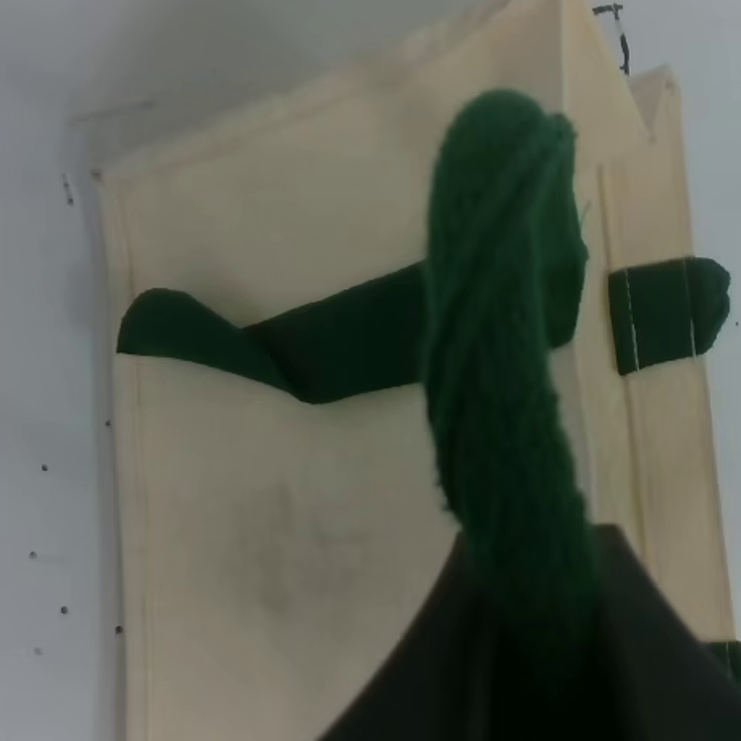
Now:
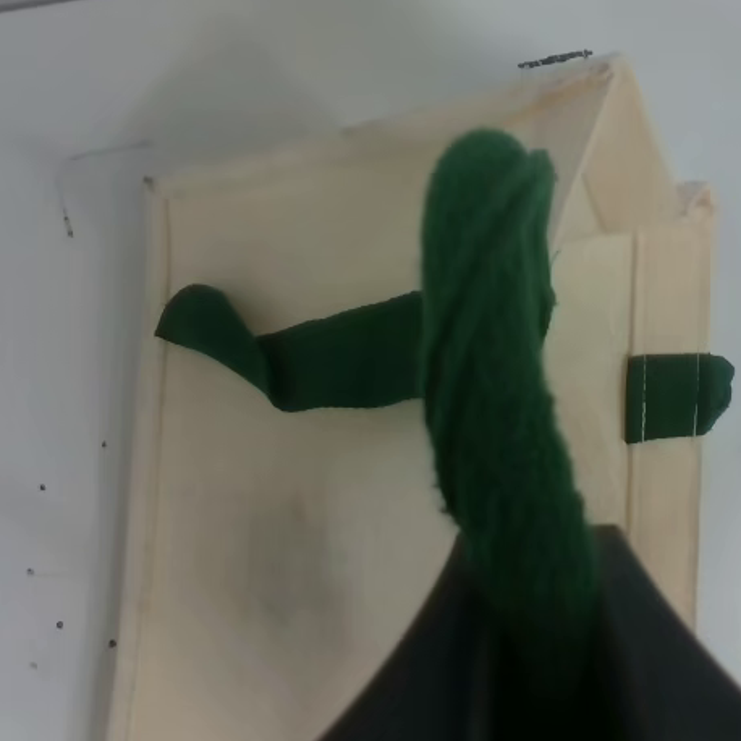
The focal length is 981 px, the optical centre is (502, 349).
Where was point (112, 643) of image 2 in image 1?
[119, 631]
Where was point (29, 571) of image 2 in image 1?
[32, 555]
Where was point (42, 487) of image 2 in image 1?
[43, 467]
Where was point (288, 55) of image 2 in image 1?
[286, 5]
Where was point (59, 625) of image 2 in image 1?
[63, 610]
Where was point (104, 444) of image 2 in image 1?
[105, 423]
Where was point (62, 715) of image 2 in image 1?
[70, 704]
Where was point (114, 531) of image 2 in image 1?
[118, 514]
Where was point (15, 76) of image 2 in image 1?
out of view
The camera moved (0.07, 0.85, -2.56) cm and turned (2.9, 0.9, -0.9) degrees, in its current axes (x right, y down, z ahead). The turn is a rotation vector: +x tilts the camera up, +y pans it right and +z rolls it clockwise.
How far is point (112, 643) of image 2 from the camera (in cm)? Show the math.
In image 1: (119, 631)
Lens distortion: small
Without the rotation = (119, 631) rotated by (-2.9, -0.9, 0.9) degrees = (90, 681)
Shift in y = 681 − 643 = 38 px
Pixels from centre = 681 − 349 = 332 px
Depth = (focal length × move down − pixels from centre × move ahead) ÷ shift = (981 × 0.85 − 332 × (-2.56)) ÷ 38 = (833.85 − (-849.92)) ÷ 38 = 1683.77 ÷ 38 = 44.3 cm
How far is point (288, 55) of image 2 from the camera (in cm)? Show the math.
In image 1: (286, 5)
Lens distortion: small
Without the rotation = (286, 5) rotated by (-2.9, -0.9, 0.9) degrees = (278, 55)
Shift in x = 278 − 288 = -10 px
Pixels from centre = 278 − 502 = -224 px
Depth = (focal length × move right − pixels from centre × move ahead) ÷ shift = (981 × 0.07 − (-224) × (-2.56)) ÷ (-10) = (68.67 − 573.44) ÷ (-10) = -504.77 ÷ (-10) = 50.5 cm
